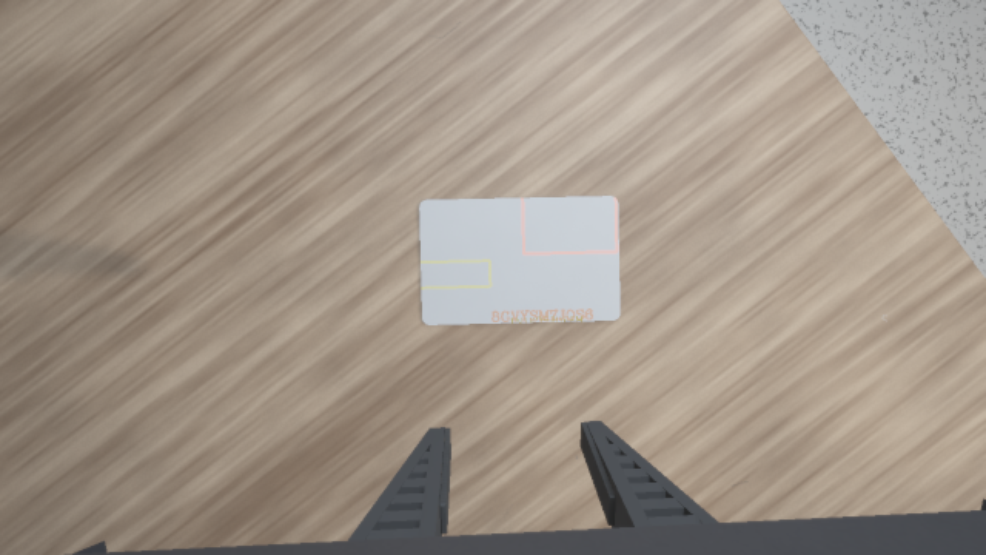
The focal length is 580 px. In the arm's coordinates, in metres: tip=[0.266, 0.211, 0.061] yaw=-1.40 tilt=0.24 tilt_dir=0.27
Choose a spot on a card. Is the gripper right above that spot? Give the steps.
Card: at (519, 259)
Going straight down, the gripper lands at: (502, 366)
Offset right in the picture ≈ 0.009 m
Offset up in the picture ≈ 0.046 m
Picture right, in the arm's axes = (cos(yaw), sin(yaw)) = (cos(-1.40), sin(-1.40)) = (0.170, -0.985)
Picture up, in the arm's axes = (-sin(yaw), cos(yaw)) = (0.985, 0.170)
Move = offset right × picture right + offset up × picture up = 0.009 × (0.170, -0.985) + 0.046 × (0.985, 0.170) = (0.047, -0.001) m
Goal = tip + move = (0.266, 0.211) + (0.047, -0.001) = (0.313, 0.210) m
Distance to move = √(0.047² + (-0.001)²) = 0.047 m
Lined up (within 0.02 m)? 0.047 ≥ 0.02, so no
